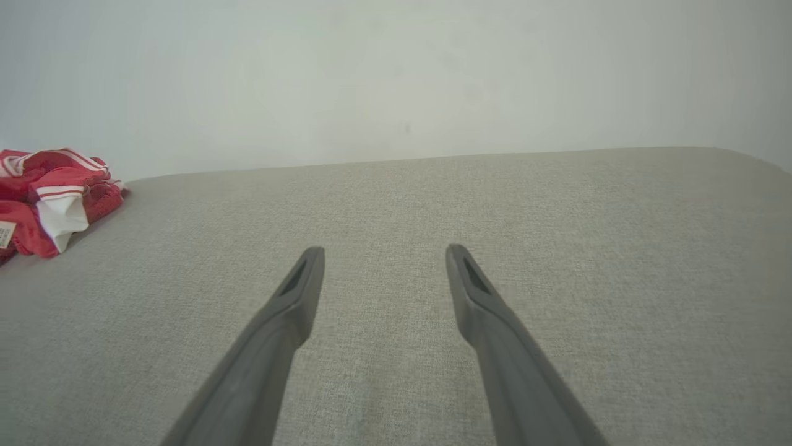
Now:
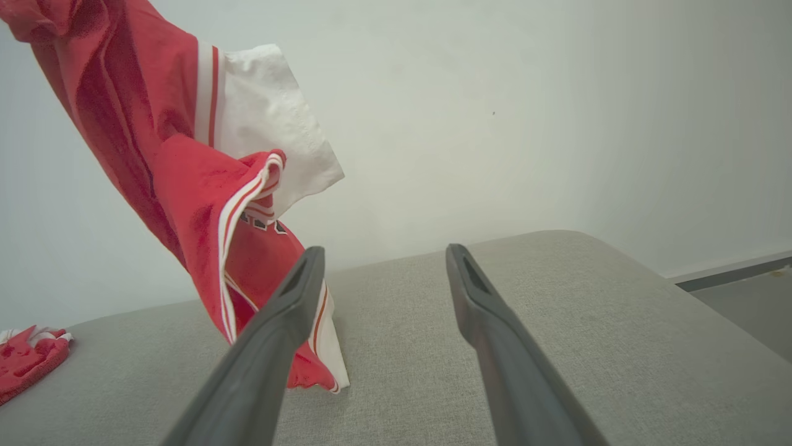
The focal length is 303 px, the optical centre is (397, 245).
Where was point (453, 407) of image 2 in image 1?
[604, 342]
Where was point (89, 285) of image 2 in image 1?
[150, 145]
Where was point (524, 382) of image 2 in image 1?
on the gripper
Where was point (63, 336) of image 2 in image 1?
[117, 183]
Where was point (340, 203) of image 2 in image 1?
[428, 74]
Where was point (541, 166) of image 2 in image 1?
[716, 57]
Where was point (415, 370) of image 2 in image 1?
[540, 282]
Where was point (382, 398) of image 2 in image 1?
hidden
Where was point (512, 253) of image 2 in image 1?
[666, 161]
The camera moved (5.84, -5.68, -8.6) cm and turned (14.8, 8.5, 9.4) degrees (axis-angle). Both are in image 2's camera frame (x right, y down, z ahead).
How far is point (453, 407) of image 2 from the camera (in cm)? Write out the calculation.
Same point in image 1: (604, 342)
Lens distortion: small
Corrected for the turn = (604, 342) rotated by (-14.8, -8.5, -9.4) degrees = (580, 390)
Shift in x = 580 - 453 = 127 px
Pixels from centre = 580 - 397 = 183 px
Depth = (focal length × move right - pixels from centre × move ahead) / shift = (303 × 5.84 - 183 × (-8.6)) / 127 = (1769.52 - (-1573.8)) / 127 = 3343.32 / 127 = 26.3 cm
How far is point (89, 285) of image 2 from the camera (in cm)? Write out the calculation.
Same point in image 1: (150, 145)
Lens distortion: too large to triangulate
Estimated depth ≈ 70.5 cm
